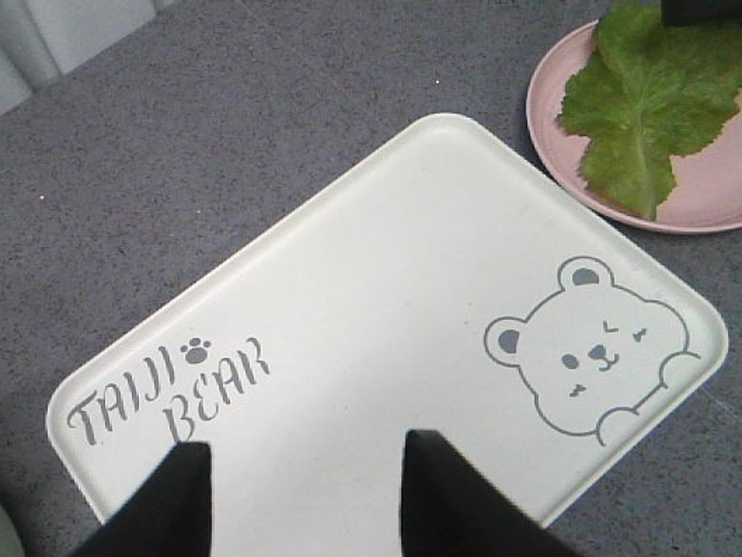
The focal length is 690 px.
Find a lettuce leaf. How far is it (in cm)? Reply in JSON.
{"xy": [657, 87], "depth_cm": 50.5}
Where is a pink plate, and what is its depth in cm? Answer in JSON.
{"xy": [718, 195], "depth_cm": 48.2}
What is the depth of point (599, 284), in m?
0.463
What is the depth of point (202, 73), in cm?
60.1
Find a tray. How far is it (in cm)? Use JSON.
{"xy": [441, 293], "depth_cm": 47.3}
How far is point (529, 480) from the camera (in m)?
0.412
